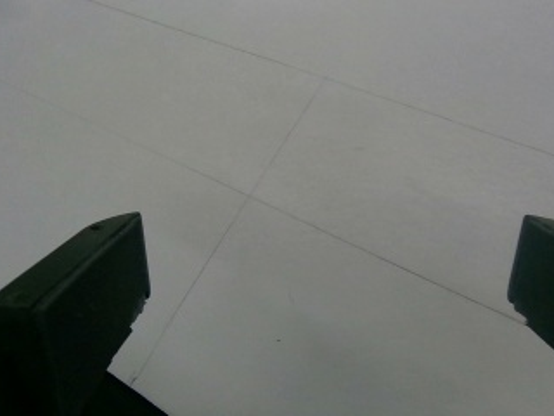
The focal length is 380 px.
the depth at pixel [338, 215]? Answer in mm.
=> Approx. 197 mm
So how far away from us is pixel [42, 28] in this picture? Answer in mm.
=> Approx. 296 mm
Camera-to-pixel [478, 188] range? Answer in mm.
=> Approx. 192 mm
Looking at this photo, what's the depth of pixel [527, 63]? Answer in mm.
=> Approx. 219 mm
Pixel [73, 260] is how far from the camera? Answer in mm.
=> Approx. 71 mm
Which one's nearer, pixel [454, 155] or pixel [295, 23]?
=> Pixel [454, 155]
